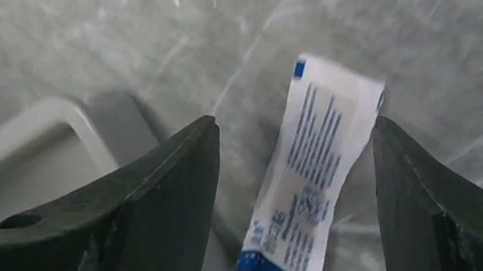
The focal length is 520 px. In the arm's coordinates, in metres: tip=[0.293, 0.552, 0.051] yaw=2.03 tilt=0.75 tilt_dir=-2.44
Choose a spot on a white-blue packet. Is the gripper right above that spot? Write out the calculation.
White-blue packet: pixel (334, 103)
Spot straight below the gripper: (306, 117)
Error right in the image ≈ 0.009 m
Error up in the image ≈ 0.005 m
Image right, in the arm's axes = (cos(yaw), sin(yaw)) = (cos(2.03), sin(2.03)) = (-0.443, 0.896)
Image up, in the arm's axes = (-sin(yaw), cos(yaw)) = (-0.896, -0.443)
Move = error right × image right + error up × image up = 0.009 × (-0.443, 0.896) + 0.005 × (-0.896, -0.443) = (-0.008, 0.006) m
New position = tip + move = (0.293, 0.552) + (-0.008, 0.006) = (0.285, 0.558) m
Length of the move = √((-0.008)² + 0.006²) = 0.010 m
Lined up (within 0.02 m)? 0.010 < 0.02, so yes
